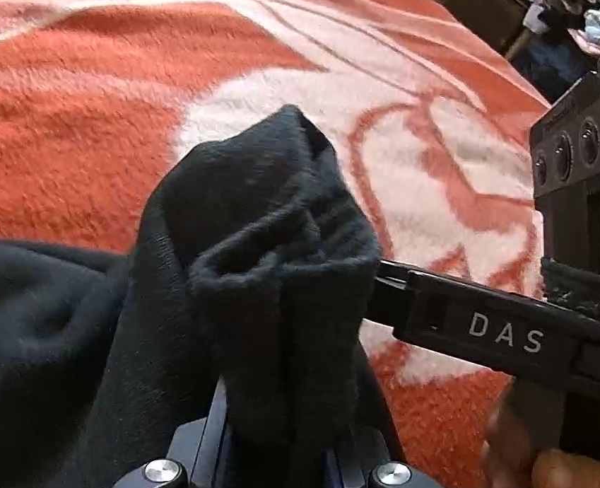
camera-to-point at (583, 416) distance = 10.6 cm
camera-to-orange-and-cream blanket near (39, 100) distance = 27.8 cm
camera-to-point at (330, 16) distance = 59.0 cm
